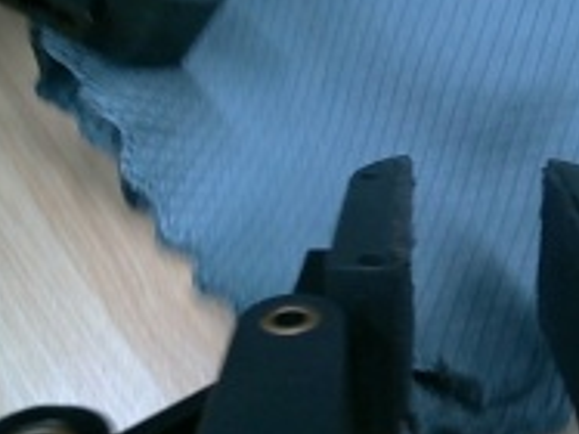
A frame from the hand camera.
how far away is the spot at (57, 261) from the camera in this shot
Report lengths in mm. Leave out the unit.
144
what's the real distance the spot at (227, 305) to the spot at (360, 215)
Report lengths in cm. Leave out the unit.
4.3
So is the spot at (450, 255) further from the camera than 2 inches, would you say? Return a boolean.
True
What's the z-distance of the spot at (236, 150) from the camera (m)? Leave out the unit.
0.127
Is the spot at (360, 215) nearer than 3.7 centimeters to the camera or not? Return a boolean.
False
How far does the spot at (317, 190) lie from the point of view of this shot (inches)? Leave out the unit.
4.7
